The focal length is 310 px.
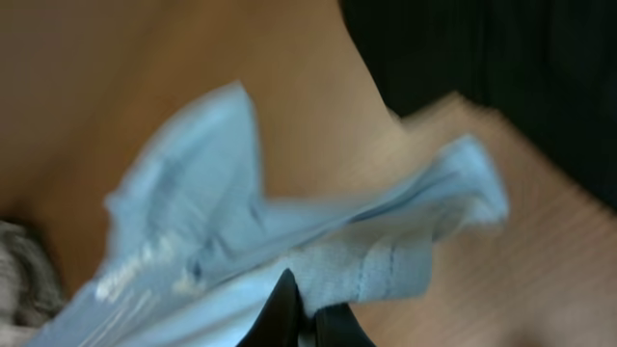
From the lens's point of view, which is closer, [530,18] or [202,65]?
[530,18]

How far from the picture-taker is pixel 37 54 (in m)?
0.42

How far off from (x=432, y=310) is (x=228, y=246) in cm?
27.7

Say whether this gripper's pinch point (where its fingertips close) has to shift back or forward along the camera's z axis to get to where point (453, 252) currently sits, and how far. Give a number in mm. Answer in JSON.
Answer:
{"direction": "forward", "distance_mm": 249}

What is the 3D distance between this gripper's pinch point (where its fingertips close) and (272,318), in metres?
0.03

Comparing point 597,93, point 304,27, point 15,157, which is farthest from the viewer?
point 15,157

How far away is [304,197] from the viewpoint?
411 mm

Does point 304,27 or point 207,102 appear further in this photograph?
point 207,102

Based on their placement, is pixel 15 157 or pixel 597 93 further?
pixel 15 157

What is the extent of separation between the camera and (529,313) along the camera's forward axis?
0.32m

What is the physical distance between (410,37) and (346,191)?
18.8cm

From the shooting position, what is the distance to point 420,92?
0.34m

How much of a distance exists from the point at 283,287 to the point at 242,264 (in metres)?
0.38

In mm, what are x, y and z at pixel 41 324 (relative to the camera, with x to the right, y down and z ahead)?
(-483, 279, 568)

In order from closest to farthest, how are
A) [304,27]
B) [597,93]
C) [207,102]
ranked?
[597,93] → [304,27] → [207,102]

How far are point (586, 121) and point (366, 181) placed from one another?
218mm

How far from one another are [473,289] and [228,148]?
0.36 metres

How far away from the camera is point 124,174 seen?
1.768ft

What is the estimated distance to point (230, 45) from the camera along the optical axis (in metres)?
0.45

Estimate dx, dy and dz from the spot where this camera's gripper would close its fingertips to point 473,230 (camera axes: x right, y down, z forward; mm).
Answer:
(181, 28, 240)

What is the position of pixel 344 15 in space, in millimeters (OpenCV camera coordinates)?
(48, -191, 380)

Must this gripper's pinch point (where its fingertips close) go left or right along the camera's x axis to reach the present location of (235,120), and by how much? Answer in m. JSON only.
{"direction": "left", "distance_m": 0.100}

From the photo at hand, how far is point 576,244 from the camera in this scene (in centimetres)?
30.1

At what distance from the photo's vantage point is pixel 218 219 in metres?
0.46

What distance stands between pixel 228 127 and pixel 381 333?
339mm

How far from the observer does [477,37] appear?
0.32m

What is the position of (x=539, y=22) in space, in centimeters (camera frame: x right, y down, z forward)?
(22.5, -14.4, 29.8)
